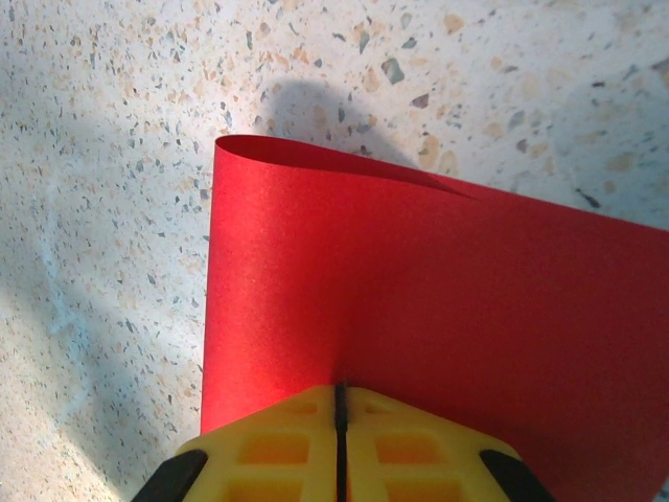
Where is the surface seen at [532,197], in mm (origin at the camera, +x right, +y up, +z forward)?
(31, 9, 63)

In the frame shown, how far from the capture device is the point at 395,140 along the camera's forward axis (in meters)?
0.074

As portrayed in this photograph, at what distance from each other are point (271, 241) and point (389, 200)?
27 millimetres

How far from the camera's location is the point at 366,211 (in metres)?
0.076

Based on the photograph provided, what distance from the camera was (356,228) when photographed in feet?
0.255

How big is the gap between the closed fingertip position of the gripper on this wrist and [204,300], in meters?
0.050

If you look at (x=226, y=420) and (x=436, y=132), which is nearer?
(x=436, y=132)

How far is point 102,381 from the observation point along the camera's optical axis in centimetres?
16.7

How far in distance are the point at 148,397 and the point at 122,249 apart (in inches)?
2.17

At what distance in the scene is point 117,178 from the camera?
12.8 cm

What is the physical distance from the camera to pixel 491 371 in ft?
0.232

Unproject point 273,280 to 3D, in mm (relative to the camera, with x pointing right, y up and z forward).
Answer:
(-13, -5, 88)

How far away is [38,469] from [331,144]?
286 millimetres

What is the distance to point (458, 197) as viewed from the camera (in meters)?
0.068

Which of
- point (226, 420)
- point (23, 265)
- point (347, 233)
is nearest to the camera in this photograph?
point (347, 233)

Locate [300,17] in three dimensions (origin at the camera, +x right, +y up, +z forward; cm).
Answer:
(-0.7, 4.7, 7.9)

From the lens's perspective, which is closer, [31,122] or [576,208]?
[576,208]

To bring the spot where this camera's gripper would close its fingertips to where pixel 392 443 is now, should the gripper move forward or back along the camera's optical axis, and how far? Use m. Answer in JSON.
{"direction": "back", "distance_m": 0.023}

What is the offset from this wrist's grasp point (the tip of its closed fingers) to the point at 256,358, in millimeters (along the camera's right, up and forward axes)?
(-20, 10, 4)

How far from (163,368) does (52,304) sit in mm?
81

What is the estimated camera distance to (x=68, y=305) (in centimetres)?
17.0

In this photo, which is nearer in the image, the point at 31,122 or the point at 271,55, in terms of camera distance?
the point at 271,55

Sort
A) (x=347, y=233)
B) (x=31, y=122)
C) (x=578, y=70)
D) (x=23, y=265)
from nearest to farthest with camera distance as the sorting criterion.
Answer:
1. (x=578, y=70)
2. (x=347, y=233)
3. (x=31, y=122)
4. (x=23, y=265)

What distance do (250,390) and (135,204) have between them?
0.224 feet

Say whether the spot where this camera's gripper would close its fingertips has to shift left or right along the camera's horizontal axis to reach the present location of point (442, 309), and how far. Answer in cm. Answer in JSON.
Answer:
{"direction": "right", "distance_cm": 1.8}

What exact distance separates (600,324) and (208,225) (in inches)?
3.51

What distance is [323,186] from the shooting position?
0.078m
